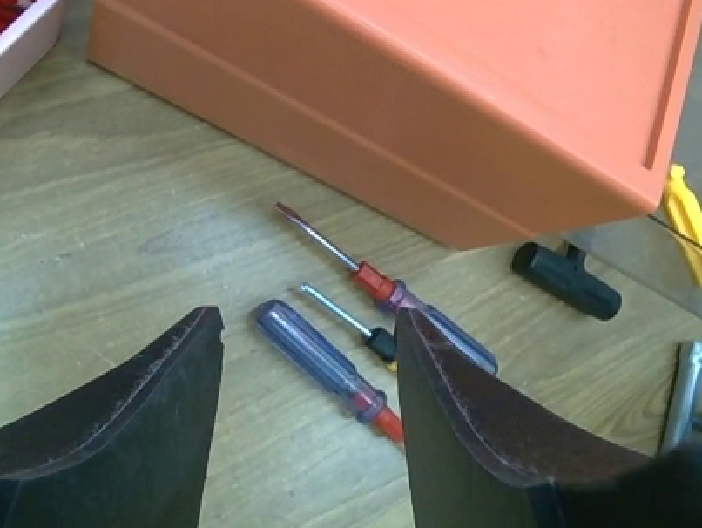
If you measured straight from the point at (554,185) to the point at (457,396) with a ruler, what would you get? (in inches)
8.1
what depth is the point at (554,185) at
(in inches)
11.1
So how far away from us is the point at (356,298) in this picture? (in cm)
38.1
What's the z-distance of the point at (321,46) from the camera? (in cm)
24.5
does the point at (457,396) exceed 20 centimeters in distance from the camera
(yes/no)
No.
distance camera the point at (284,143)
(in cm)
34.1
